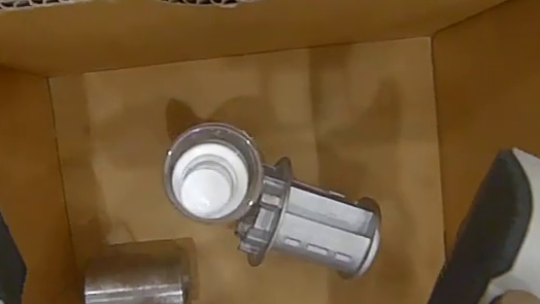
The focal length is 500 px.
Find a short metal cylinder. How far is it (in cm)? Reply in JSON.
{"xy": [133, 282], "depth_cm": 25.3}
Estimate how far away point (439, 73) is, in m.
0.271
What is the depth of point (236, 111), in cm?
27.9
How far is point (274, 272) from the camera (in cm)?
28.8
